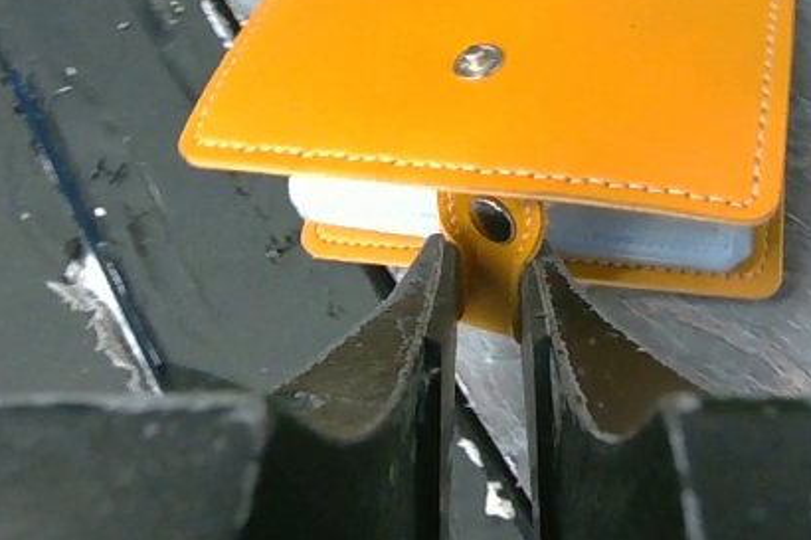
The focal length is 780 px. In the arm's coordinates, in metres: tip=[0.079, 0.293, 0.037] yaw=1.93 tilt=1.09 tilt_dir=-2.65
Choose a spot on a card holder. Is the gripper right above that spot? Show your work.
Card holder: at (578, 93)
Going straight down, the gripper lands at: (487, 256)
Error right in the image ≈ 0.022 m
Error up in the image ≈ 0.025 m
Image right, in the arm's axes = (cos(yaw), sin(yaw)) = (cos(1.93), sin(1.93)) = (-0.352, 0.936)
Image up, in the arm's axes = (-sin(yaw), cos(yaw)) = (-0.936, -0.352)
Move = error right × image right + error up × image up = 0.022 × (-0.352, 0.936) + 0.025 × (-0.936, -0.352) = (-0.031, 0.012) m
Goal = tip + move = (0.079, 0.293) + (-0.031, 0.012) = (0.048, 0.305) m
Distance to move = √((-0.031)² + 0.012²) = 0.033 m
Lined up (within 0.02 m)? 0.033 ≥ 0.02, so no
